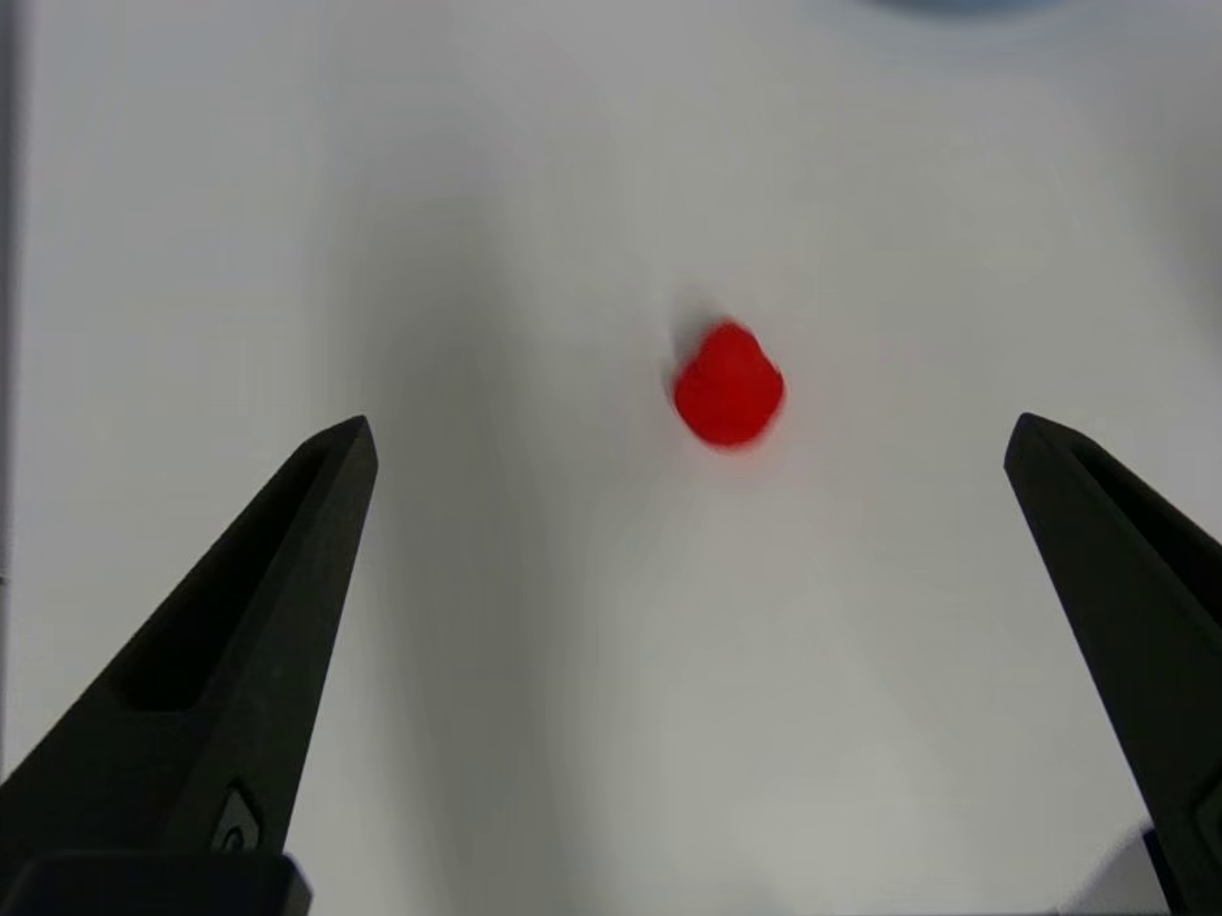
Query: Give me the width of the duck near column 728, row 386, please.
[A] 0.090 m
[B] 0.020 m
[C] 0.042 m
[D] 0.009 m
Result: C
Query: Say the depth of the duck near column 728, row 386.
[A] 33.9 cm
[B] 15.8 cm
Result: A
